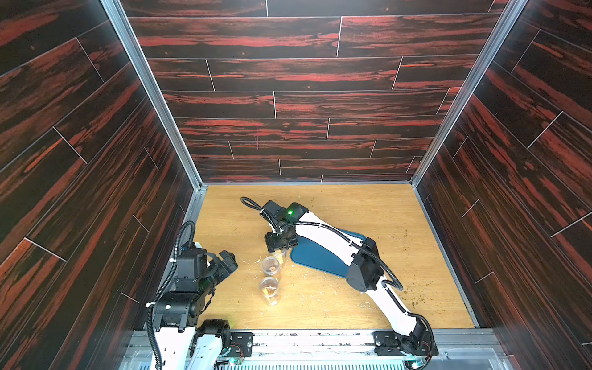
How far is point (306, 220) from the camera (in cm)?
63.9
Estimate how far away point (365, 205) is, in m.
1.14
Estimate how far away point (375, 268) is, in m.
0.61
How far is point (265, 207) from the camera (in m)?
0.70
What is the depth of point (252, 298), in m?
0.86
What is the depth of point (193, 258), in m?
0.50
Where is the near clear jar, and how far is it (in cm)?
(269, 286), 79.1 cm
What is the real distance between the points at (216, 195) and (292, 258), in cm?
54.2
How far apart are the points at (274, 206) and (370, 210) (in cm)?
58.3
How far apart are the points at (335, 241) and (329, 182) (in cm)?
69.1
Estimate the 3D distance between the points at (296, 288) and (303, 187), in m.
0.52
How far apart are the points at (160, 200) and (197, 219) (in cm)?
18.0
